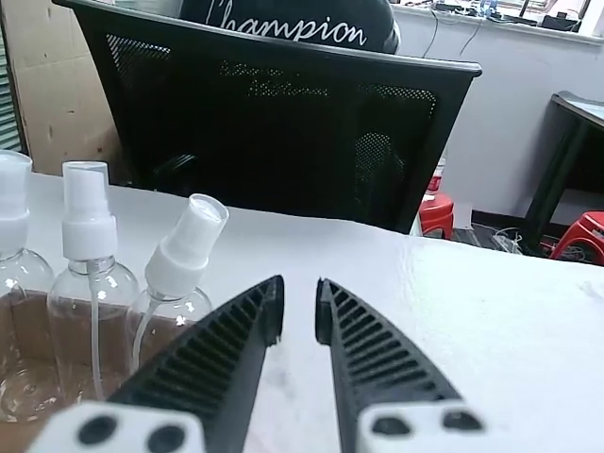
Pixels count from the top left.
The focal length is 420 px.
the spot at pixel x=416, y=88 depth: 44.6 centimetres
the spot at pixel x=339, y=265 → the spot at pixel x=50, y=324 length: 25.6 centimetres
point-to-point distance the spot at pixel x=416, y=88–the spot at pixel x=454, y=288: 20.9 centimetres
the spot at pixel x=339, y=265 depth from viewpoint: 41.5 centimetres
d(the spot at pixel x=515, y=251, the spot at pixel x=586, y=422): 176.0 centimetres
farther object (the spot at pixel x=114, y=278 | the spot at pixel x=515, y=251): the spot at pixel x=515, y=251
